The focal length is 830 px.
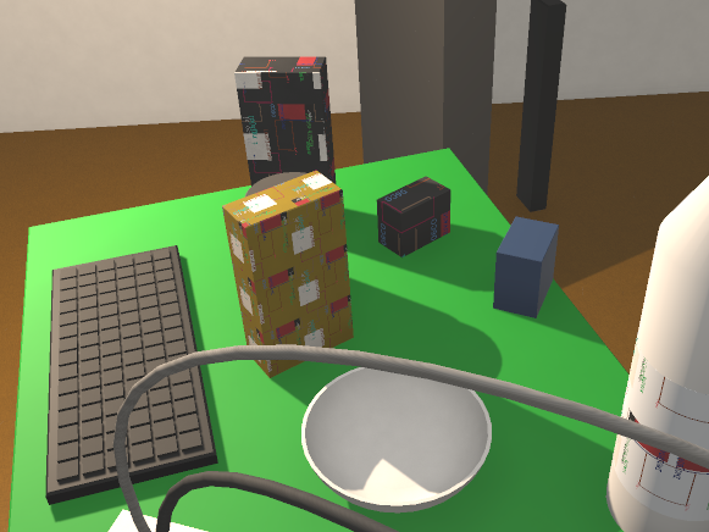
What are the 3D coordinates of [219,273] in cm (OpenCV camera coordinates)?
(-14.1, 0.8, 85.7)

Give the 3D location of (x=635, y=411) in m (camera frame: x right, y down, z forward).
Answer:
(0.180, 0.094, 0.530)

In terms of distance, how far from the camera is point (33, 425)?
0.70 metres

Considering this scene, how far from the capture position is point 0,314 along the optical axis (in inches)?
90.05

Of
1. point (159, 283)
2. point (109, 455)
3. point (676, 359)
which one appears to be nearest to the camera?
point (676, 359)

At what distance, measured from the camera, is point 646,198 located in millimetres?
2577

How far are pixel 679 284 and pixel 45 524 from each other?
18.79 inches

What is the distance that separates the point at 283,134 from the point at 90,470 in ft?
1.28

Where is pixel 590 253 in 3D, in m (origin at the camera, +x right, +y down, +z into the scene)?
(0.674, -0.037, 2.364)

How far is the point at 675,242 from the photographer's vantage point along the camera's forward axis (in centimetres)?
45.5

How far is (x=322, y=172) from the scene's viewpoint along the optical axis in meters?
0.88

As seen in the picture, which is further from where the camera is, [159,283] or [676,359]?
[159,283]

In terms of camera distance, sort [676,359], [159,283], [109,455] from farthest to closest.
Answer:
[159,283], [109,455], [676,359]

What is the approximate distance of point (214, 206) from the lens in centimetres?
96.3

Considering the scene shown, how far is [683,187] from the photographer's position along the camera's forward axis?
8.581 ft

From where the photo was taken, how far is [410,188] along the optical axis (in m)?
0.87

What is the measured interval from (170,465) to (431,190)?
0.39 meters

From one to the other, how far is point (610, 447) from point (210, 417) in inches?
12.83

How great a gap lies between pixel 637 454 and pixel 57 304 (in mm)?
552

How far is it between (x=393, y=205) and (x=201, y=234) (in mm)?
224

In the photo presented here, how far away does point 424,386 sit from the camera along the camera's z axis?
675 mm
